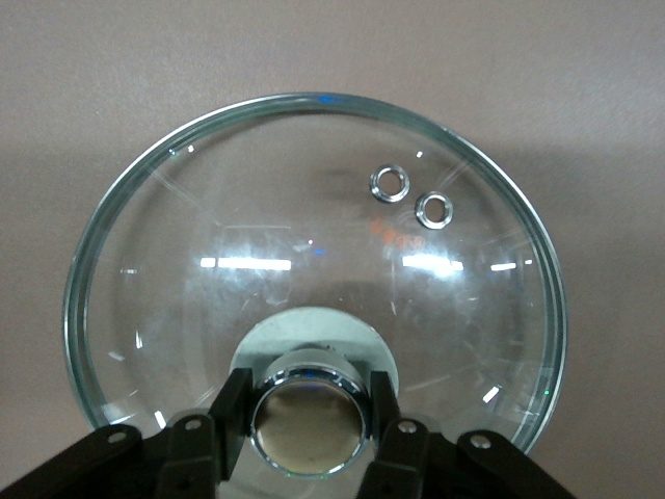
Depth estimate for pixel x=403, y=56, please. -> around 18.0 cm
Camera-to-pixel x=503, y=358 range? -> around 21.4 cm
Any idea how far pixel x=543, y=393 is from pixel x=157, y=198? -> around 22.0 cm
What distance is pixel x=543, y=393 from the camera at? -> around 20.8 cm
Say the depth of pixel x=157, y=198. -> around 19.7 cm
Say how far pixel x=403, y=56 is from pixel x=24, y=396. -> around 27.7 cm
